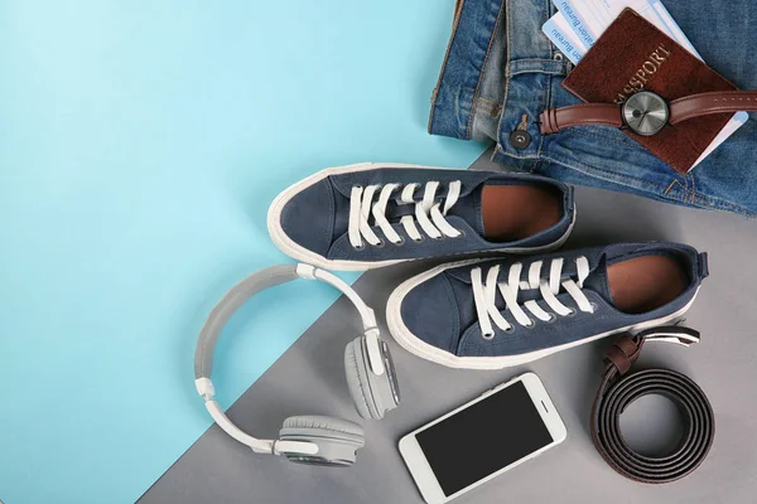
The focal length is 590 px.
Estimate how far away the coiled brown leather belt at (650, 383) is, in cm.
77.8
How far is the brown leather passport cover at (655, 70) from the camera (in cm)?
75.0
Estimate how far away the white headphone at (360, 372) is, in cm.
71.2
